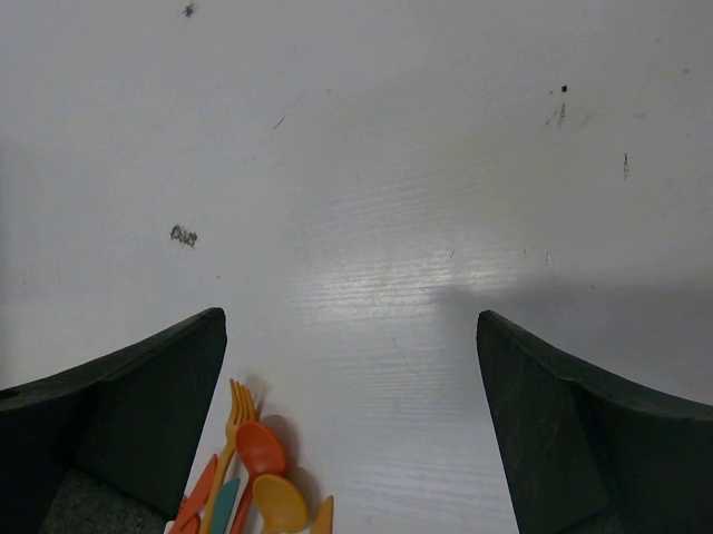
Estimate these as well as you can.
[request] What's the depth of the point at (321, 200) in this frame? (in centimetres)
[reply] 26.4
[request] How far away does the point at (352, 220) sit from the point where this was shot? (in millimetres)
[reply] 254
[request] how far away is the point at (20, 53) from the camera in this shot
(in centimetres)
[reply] 44.1
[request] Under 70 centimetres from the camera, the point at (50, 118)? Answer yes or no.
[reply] Yes
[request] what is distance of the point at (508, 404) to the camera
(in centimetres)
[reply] 11.5
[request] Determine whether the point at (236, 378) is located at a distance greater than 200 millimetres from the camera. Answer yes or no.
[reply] Yes
